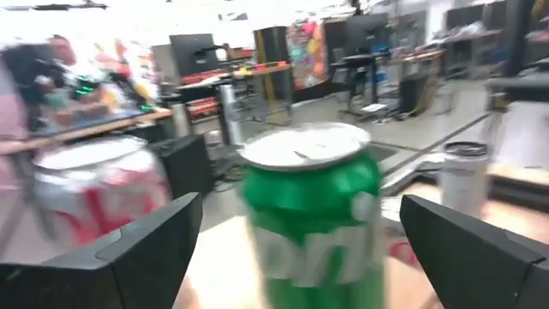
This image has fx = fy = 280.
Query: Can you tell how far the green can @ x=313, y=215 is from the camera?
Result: Approximately 115 mm
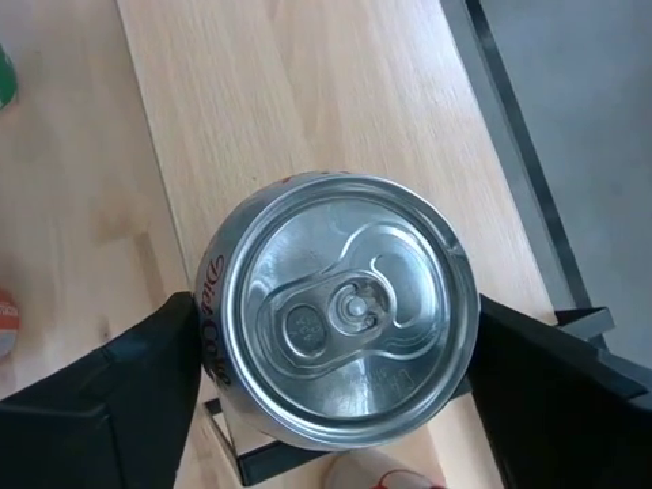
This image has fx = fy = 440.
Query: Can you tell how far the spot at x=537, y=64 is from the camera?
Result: Approximately 1762 mm
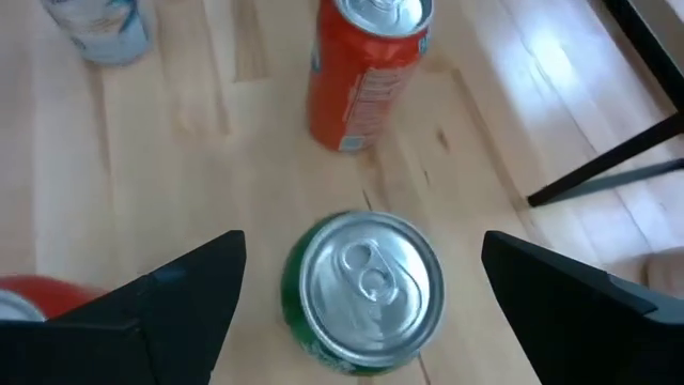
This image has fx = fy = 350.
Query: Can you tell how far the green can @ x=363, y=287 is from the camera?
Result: Approximately 123 mm
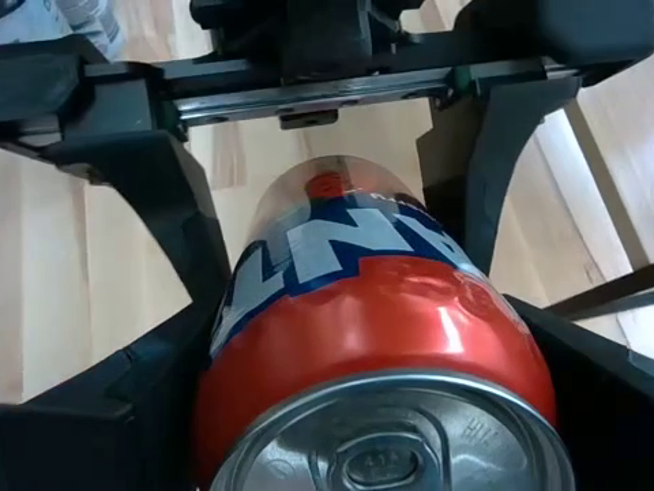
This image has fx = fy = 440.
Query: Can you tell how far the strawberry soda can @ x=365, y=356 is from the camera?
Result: Approximately 54 mm
